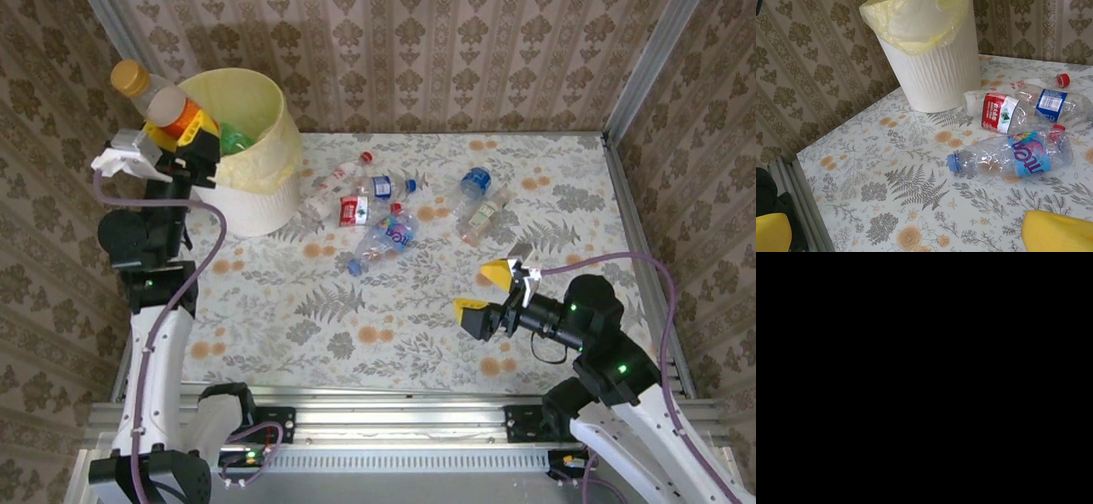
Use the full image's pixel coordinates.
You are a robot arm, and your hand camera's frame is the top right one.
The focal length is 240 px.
In the direction the fingers point, how far is the pale yellow bag @ column 916, row 18 ahead of the jaws?
=> About 44.0 cm
What two moves in the plane perpendicular to the gripper's axis would put the TCP in line with the pale yellow bag @ column 916, row 18?
=> Right 2.9 cm, up 8.6 cm
